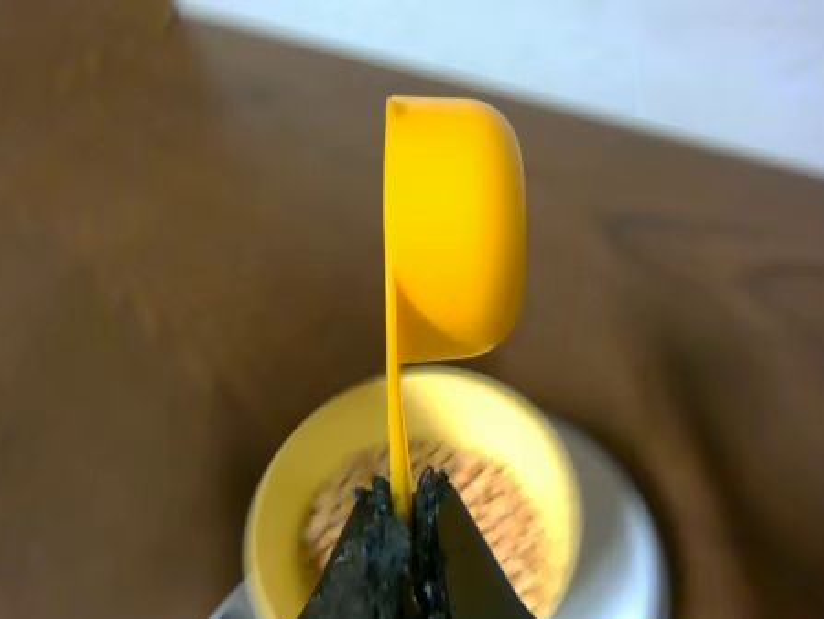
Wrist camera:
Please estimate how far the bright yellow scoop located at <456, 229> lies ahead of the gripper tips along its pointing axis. approx. 1.6 in
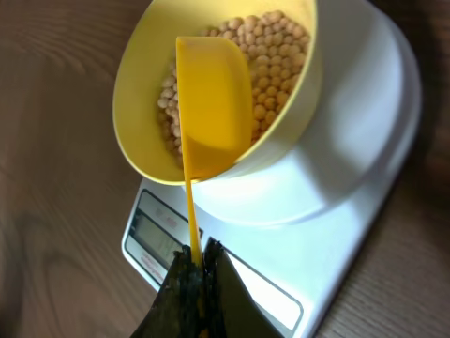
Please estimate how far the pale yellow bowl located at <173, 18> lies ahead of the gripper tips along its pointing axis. approx. 4.8 in
